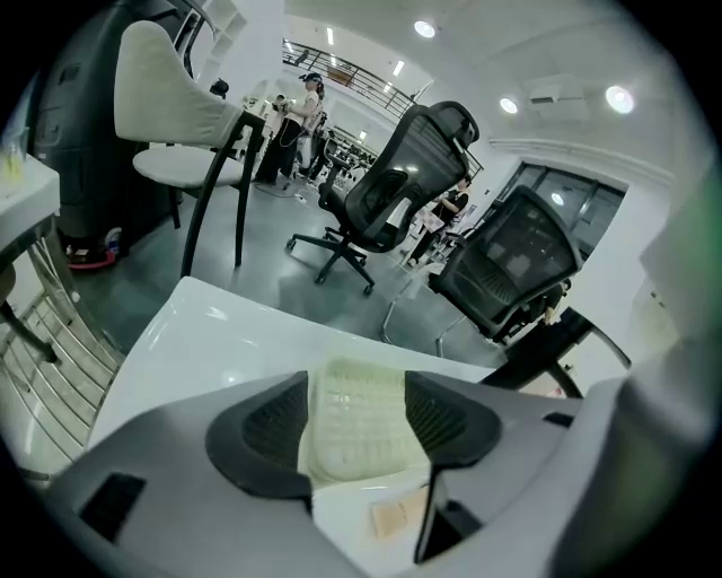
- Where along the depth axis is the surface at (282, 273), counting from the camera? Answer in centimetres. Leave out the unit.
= 88.6
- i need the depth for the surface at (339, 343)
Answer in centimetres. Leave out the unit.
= 14.6
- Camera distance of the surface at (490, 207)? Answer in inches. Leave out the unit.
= 163.6
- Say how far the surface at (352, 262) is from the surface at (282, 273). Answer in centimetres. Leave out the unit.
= 47.6
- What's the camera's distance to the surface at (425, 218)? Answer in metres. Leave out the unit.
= 1.785
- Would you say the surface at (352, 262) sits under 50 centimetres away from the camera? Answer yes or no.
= No
